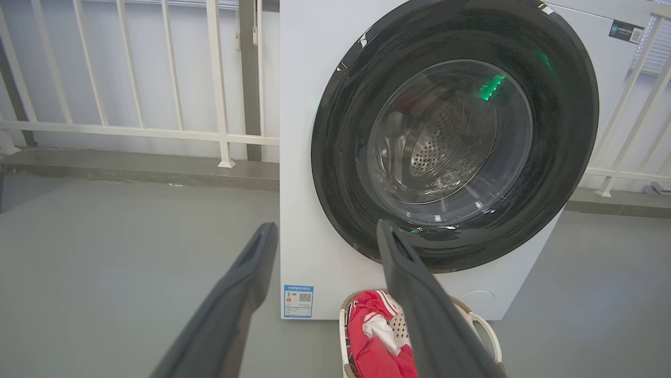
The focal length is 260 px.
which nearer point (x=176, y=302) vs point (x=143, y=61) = point (x=176, y=302)
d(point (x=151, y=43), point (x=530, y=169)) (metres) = 1.298
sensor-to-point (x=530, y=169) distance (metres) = 0.449
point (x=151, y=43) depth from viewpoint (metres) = 1.001
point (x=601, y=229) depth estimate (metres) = 1.135
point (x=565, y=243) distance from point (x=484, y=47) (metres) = 1.051
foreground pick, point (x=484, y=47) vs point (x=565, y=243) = point (x=484, y=47)
